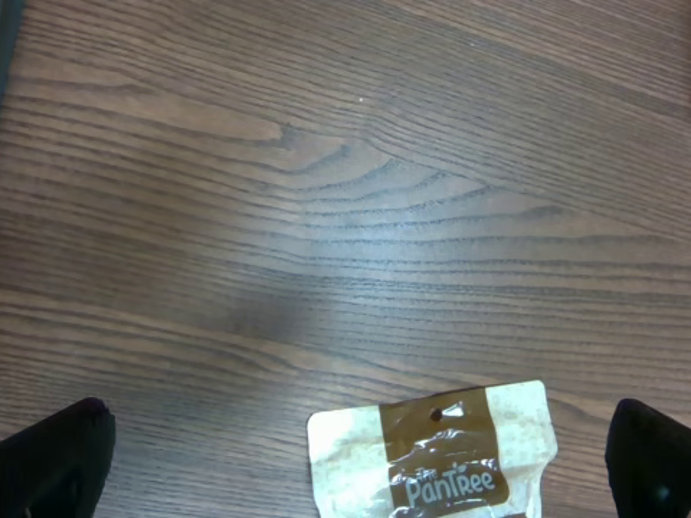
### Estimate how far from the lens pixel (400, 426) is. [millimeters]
283 millimeters

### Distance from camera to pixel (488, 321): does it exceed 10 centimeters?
Yep

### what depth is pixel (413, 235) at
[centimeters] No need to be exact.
29 centimeters

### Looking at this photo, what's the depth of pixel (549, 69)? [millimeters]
302 millimeters

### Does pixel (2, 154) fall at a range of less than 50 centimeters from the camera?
Yep

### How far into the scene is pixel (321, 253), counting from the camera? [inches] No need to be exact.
11 inches

